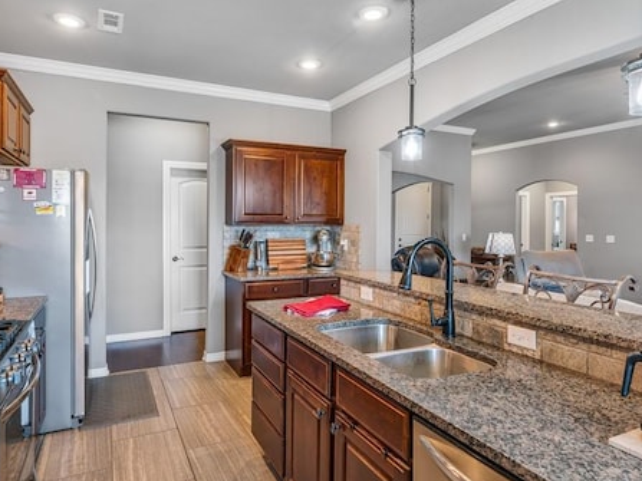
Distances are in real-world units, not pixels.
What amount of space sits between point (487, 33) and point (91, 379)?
14.2ft

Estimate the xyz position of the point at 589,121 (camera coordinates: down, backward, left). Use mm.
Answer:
(-1792, -6405, -3991)

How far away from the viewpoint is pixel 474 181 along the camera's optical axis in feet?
30.5

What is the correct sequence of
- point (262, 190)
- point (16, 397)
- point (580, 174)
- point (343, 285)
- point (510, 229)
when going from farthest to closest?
point (510, 229), point (580, 174), point (262, 190), point (343, 285), point (16, 397)

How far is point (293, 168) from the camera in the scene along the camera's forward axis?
431 centimetres

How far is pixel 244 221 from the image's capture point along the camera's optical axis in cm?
410

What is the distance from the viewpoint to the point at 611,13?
2214 millimetres

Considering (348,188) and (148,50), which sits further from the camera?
(348,188)

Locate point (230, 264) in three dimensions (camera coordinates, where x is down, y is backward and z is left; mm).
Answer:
(242, -4222, 929)

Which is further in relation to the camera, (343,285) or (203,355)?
(203,355)

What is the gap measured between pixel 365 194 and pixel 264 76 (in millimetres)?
1526

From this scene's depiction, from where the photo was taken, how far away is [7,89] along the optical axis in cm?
262

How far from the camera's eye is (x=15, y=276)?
106 inches

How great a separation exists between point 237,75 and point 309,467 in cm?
330

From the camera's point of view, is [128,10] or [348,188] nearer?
[128,10]

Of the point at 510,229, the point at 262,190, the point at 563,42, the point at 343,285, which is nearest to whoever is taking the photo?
the point at 563,42

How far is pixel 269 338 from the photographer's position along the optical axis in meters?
2.38

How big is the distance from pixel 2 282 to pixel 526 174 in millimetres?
8236

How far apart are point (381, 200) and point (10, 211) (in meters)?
3.06

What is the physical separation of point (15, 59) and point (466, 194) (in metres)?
5.74

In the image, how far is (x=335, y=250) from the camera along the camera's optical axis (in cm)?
475

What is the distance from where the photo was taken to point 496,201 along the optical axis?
883cm

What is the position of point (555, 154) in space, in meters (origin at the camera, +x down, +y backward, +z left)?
(-1.54, -7.57, -4.12)
